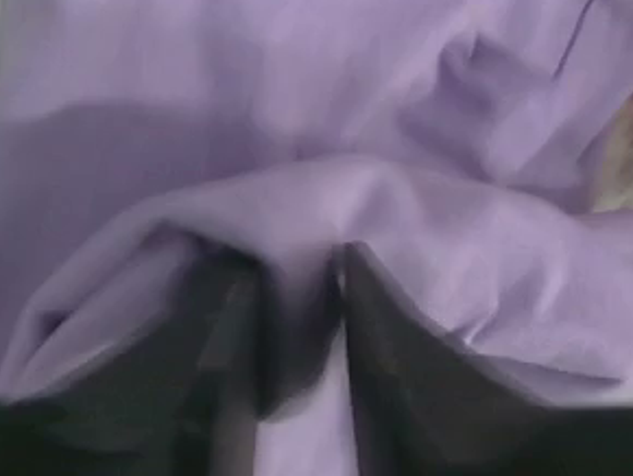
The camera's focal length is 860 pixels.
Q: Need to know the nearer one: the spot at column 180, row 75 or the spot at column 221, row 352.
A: spot at column 221, row 352
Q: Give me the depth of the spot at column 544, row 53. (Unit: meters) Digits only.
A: 0.273
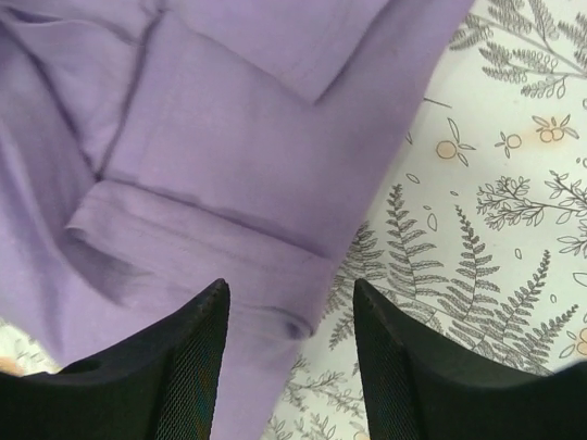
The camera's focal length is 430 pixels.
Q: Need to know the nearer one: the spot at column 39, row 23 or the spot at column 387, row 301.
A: spot at column 387, row 301
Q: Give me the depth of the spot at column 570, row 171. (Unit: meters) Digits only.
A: 0.179
